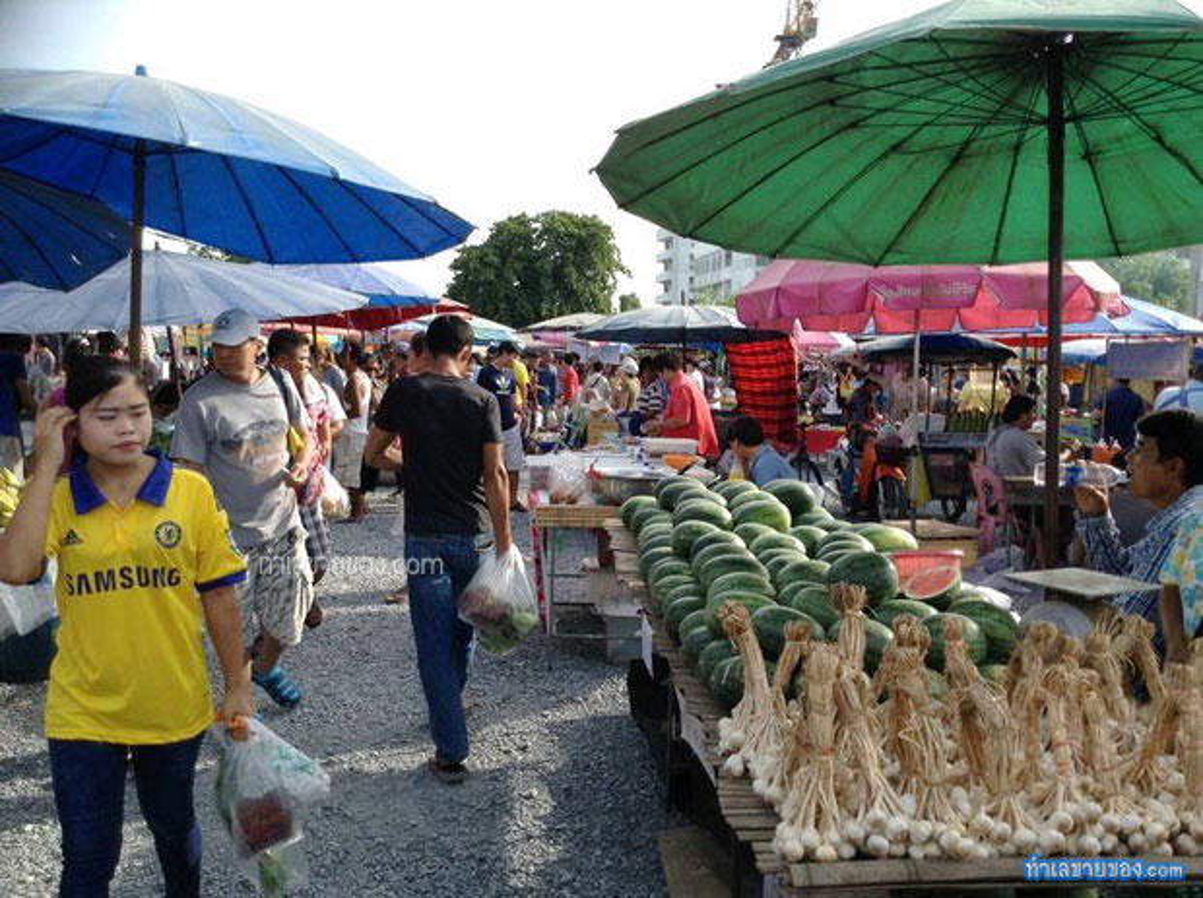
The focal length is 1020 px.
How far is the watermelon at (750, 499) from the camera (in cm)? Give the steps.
Opposite edges: (728, 506), (770, 493)
Actual span ≈ 21.7 cm
Span in pixels = √((770 − 728)² + (506 − 493)²) = 44 px
Distance = focal length × actual span / span in pixels = 1020 × 21.7 / 44 = 503.0 cm
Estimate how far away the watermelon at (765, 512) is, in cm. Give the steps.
Opposite edges: (731, 510), (791, 519)
Actual span ≈ 28.6 cm
Span in pixels = √((791 − 731)² + (519 − 510)²) = 61 px
Distance = focal length × actual span / span in pixels = 1020 × 28.6 / 61 = 478.2 cm
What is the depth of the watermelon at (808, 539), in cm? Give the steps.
Opposite edges: (790, 531), (820, 545)
Actual span ≈ 14.9 cm
Span in pixels = √((820 − 790)² + (545 − 531)²) = 33 px
Distance = focal length × actual span / span in pixels = 1020 × 14.9 / 33 = 460.5 cm
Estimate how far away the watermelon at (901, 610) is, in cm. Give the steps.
Opposite edges: (875, 615), (933, 607)
Actual span ≈ 19.5 cm
Span in pixels = √((933 − 875)² + (615 − 607)²) = 59 px
Distance = focal length × actual span / span in pixels = 1020 × 19.5 / 59 = 337.1 cm
